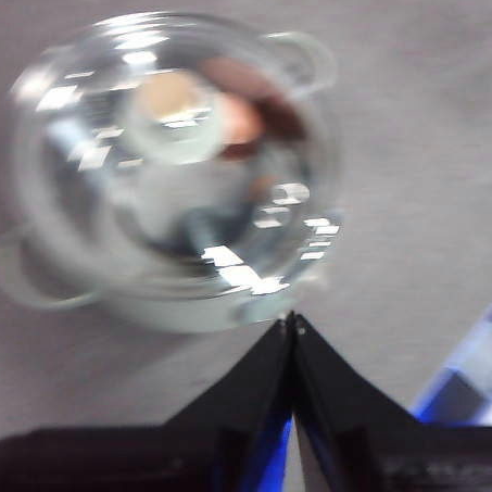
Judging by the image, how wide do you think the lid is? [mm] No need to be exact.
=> 232 millimetres
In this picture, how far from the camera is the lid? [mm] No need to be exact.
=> 329 millimetres
